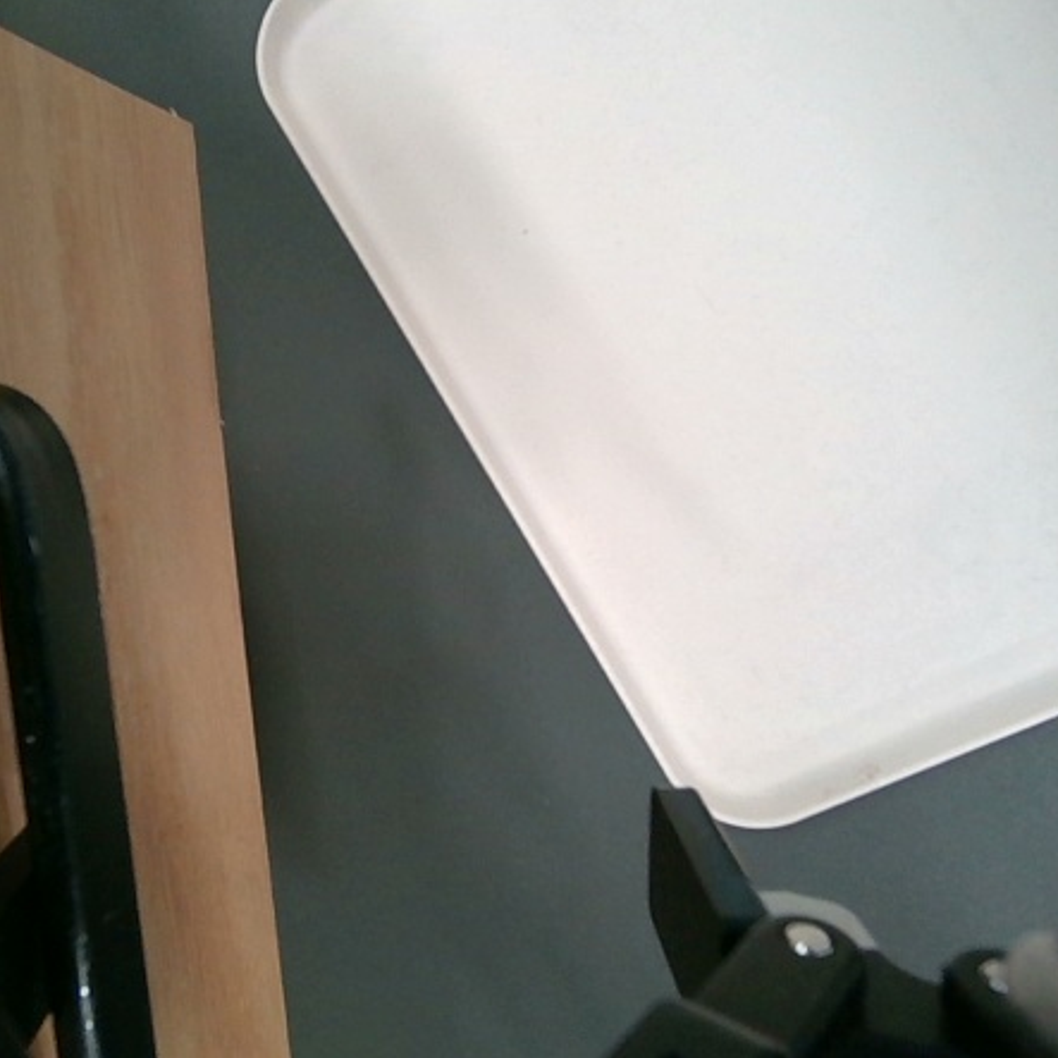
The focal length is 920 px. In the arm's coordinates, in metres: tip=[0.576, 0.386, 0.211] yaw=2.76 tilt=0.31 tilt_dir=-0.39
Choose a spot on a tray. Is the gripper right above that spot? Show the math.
Tray: pixel (763, 228)
Where the gripper would land: (577, 552)
Offset right in the image ≈ 0.067 m
Offset up in the image ≈ 0.123 m
Image right, in the arm's axes = (cos(yaw), sin(yaw)) = (cos(2.76), sin(2.76)) = (-0.928, 0.372)
Image up, in the arm's axes = (-sin(yaw), cos(yaw)) = (-0.372, -0.928)
Move = offset right × image right + offset up × image up = 0.067 × (-0.928, 0.372) + 0.123 × (-0.372, -0.928) = (-0.108, -0.089) m
Target = tip + move = (0.576, 0.386) + (-0.108, -0.089) = (0.468, 0.297) m
Length of the move = √((-0.108)² + (-0.089)²) = 0.140 m
Lined up (within 0.02 m)? 0.140 ≥ 0.02, so no
